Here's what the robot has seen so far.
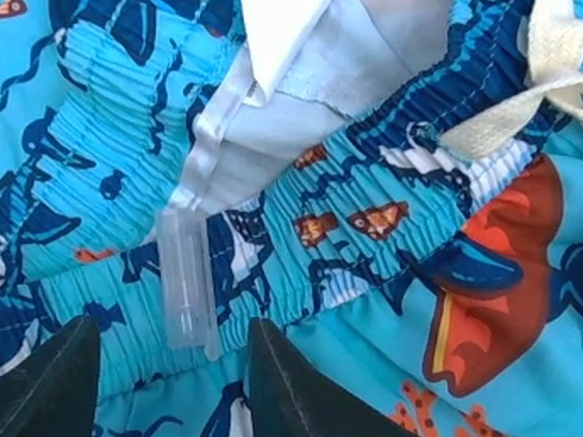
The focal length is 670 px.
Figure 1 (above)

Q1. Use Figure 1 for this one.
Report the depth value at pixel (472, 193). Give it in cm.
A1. 17.0

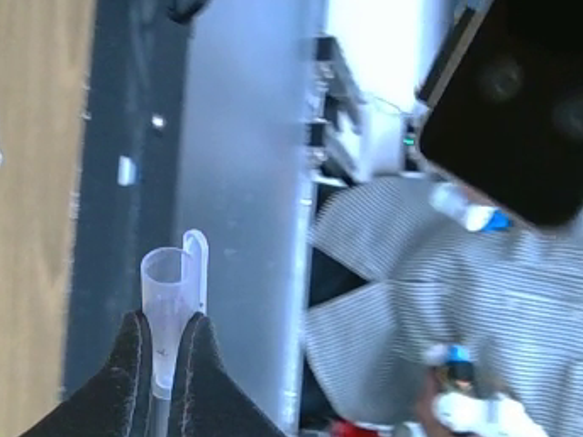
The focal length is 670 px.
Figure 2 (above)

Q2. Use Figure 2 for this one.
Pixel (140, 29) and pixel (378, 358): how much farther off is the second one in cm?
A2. 62.4

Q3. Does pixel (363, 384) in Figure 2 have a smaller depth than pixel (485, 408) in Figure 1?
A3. no

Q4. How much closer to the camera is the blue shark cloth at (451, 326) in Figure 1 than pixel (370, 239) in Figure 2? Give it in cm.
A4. 83.1

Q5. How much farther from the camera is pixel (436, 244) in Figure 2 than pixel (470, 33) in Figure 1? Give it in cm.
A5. 82.2

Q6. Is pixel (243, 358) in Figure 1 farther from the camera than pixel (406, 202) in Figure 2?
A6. no

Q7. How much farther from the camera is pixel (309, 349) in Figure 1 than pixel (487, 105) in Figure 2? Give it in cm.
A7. 4.4

